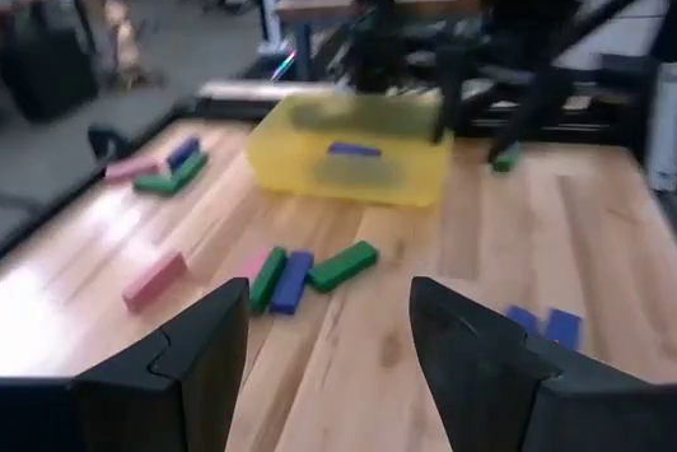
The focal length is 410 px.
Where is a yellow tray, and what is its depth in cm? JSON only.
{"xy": [300, 166], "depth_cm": 51.9}
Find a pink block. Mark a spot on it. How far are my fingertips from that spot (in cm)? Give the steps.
Where the fingertips would meet: at (335, 298), depth ≈ 11.0 cm
Pink block: at (168, 269), depth ≈ 43.6 cm
Ahead = object depth - fingertip depth = 43.6 - 11.0 = 32.6 cm
Right of the fingertips ≈ -14.5 cm
Down from the fingertips ≈ 2.6 cm
Straight-line distance = √(ahead² + right² + down²) = √(32.6² + (-14.5)² + 2.6²) = 35.8 cm
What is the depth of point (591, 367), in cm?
6.3
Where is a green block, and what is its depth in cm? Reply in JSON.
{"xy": [358, 256], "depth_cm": 42.6}
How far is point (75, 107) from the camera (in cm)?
339.4
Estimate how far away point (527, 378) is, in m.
0.062
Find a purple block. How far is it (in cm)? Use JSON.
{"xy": [289, 288], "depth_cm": 40.0}
